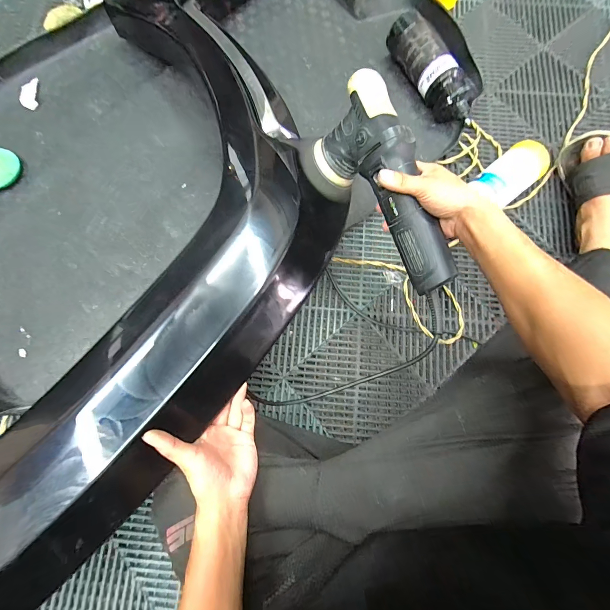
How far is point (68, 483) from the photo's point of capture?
33.0 centimetres

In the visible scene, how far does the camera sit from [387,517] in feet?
1.170

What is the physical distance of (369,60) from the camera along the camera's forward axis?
715 millimetres

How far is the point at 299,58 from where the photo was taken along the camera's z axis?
0.721 m

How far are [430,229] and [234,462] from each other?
1.262 feet

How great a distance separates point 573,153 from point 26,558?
1.218 m

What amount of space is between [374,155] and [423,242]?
0.424 feet

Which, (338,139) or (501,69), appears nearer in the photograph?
(338,139)

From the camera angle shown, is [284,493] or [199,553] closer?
[199,553]

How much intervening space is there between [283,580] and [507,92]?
40.83 inches

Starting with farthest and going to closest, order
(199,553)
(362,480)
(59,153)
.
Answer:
(59,153), (362,480), (199,553)

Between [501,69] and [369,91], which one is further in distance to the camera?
[501,69]

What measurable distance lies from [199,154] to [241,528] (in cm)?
69.2

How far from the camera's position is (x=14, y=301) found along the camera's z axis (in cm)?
60.0

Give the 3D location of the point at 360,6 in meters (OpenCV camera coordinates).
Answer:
(0.133, -0.715, 0.722)

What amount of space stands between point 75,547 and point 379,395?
2.019 feet

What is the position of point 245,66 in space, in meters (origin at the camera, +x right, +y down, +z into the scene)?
(-0.104, -0.421, 0.532)

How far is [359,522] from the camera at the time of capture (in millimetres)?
364

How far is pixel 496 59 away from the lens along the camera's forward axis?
725 millimetres

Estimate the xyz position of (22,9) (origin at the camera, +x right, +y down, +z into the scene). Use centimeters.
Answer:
(-71.1, -74.2, 75.7)

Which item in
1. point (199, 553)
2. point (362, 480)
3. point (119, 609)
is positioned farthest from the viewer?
point (119, 609)

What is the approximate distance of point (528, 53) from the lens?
72.9cm

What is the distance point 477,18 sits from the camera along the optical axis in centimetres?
75.2
